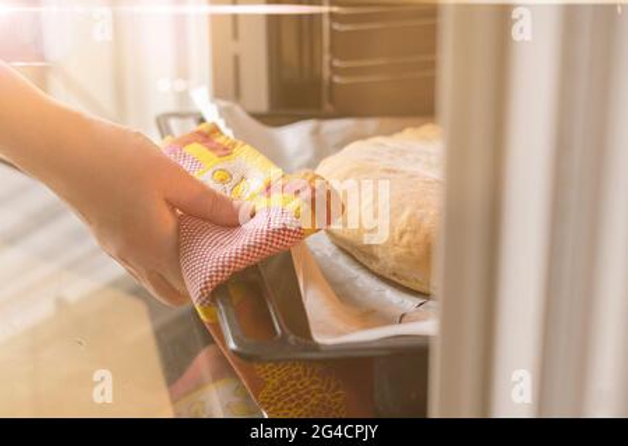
- distance the loaf of baked bread at x=402, y=201 to the metal baking tray at x=285, y=298 (mm): 163
- the metal baking tray at x=285, y=298 depth from viewpoint (mm): 1140
